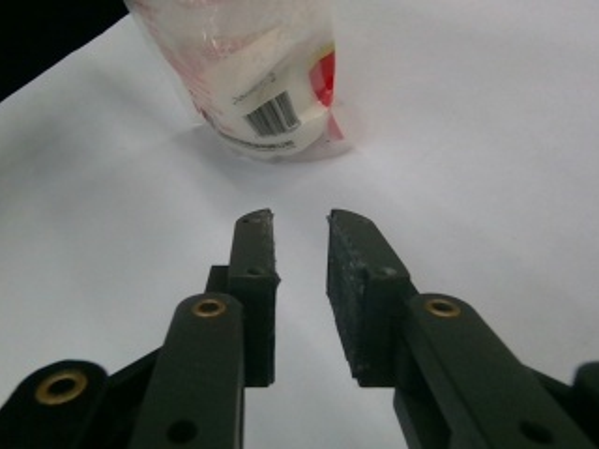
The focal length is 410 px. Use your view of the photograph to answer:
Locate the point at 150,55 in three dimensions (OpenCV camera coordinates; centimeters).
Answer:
(-13.6, -15.4, 36.0)

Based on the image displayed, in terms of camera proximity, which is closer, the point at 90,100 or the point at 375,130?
the point at 375,130

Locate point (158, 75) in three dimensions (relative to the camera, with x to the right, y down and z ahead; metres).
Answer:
(-0.120, -0.126, 0.336)

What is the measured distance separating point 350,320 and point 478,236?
0.132m

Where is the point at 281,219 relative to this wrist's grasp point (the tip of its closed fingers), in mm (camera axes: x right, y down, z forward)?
(-11, -9, 115)

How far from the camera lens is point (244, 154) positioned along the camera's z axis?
0.253m

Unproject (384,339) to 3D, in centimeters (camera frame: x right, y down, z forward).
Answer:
(1.6, 2.2, 8.0)

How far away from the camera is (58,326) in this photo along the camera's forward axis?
0.231 m

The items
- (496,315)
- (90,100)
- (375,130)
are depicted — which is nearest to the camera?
(496,315)

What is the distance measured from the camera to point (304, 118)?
0.687 ft

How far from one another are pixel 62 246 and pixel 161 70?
0.171 metres

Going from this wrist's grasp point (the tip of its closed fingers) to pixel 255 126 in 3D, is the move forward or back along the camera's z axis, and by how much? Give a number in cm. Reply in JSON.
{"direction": "forward", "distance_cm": 9.2}

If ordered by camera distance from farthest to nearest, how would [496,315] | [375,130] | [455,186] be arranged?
[375,130] → [455,186] → [496,315]

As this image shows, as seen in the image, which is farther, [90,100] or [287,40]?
[90,100]

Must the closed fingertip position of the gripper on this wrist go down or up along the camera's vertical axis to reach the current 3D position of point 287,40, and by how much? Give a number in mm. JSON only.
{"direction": "up", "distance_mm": 90}

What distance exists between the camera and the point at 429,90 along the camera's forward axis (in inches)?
9.82

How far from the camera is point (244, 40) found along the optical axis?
17.8 centimetres

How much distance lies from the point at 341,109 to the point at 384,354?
0.205 meters

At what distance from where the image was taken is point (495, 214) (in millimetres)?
199

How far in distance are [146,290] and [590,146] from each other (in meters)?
0.239

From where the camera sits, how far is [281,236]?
222 mm

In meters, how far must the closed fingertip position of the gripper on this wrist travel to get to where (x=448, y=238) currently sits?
0.111

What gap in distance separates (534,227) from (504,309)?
0.043m

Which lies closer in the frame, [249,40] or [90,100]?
[249,40]

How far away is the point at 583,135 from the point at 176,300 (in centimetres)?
22.3

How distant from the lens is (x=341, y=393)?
17.4 centimetres

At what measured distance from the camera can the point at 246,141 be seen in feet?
0.743
